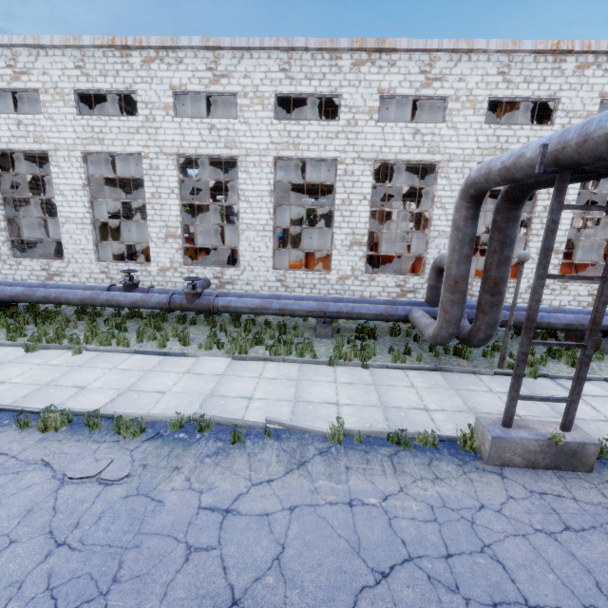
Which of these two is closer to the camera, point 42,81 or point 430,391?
point 430,391

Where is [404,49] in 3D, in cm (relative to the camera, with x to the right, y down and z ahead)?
(406, -1031, 1233)

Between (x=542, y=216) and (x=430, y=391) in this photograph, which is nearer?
(x=430, y=391)

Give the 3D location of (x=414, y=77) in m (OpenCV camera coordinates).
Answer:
(4.62, -9.46, 12.69)

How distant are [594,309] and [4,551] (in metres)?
8.72

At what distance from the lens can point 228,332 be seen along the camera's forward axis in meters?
11.3

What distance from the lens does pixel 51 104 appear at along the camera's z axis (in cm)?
1373

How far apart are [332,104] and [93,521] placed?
71.0ft

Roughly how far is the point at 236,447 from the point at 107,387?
397cm

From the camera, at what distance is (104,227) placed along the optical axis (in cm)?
2525

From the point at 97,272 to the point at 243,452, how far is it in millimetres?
14537

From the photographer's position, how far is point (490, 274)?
749 centimetres

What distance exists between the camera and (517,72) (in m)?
12.4

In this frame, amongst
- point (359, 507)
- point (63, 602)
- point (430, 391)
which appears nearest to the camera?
point (63, 602)

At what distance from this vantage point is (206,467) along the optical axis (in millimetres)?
4984

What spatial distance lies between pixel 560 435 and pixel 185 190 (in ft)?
111

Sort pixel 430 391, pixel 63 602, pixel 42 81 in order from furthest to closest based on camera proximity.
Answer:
pixel 42 81, pixel 430 391, pixel 63 602

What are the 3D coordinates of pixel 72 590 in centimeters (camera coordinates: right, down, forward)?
(-249, 308, 327)

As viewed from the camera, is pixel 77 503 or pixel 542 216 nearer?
pixel 77 503

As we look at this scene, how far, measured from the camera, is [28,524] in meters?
3.95

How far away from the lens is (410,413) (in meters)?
6.68

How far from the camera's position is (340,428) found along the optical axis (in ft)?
18.1

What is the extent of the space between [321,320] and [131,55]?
13998 mm
